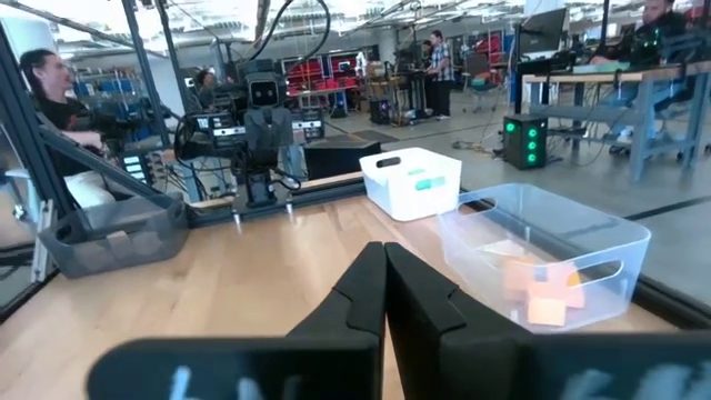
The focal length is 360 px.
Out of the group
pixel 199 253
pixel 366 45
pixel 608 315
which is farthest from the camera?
pixel 366 45

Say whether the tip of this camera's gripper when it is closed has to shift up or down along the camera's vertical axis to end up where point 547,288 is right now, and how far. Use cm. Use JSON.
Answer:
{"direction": "down", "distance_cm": 5.8}

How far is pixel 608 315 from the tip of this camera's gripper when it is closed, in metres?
0.339

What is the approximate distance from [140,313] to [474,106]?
556.7 centimetres

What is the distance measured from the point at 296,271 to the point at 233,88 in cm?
32.2

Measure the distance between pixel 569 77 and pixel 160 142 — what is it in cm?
328.9

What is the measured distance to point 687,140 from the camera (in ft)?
9.417

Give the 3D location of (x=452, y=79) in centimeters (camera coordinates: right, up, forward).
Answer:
(142.1, 177.3, 521.5)

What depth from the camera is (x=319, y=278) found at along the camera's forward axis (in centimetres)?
48.4

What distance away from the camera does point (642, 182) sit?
9.030 feet

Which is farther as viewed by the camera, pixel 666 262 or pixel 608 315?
pixel 666 262

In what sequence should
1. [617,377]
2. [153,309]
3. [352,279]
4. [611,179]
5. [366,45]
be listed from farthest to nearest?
[366,45]
[611,179]
[153,309]
[352,279]
[617,377]

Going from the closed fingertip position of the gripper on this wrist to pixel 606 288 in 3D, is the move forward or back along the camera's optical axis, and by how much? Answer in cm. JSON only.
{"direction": "forward", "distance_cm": 21.8}

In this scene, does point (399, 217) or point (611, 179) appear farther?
point (611, 179)

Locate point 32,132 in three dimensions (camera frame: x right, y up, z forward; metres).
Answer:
(-0.526, 0.112, 0.579)

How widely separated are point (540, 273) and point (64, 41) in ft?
16.531

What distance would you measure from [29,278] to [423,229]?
0.668 metres

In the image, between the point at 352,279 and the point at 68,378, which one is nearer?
the point at 352,279

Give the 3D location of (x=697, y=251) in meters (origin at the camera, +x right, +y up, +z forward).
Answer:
(1.775, -0.262, 1.842)

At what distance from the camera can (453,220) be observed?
497mm

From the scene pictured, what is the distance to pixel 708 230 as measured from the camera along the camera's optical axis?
2.004 metres

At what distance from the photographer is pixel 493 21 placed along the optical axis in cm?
492.3

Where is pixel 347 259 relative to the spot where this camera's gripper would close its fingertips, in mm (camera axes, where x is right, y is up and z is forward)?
(-22, -66, 416)

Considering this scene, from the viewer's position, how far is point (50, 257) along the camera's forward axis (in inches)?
24.04

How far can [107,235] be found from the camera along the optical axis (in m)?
0.689

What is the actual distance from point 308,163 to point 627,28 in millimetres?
3138

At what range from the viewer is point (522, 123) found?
339.0 centimetres
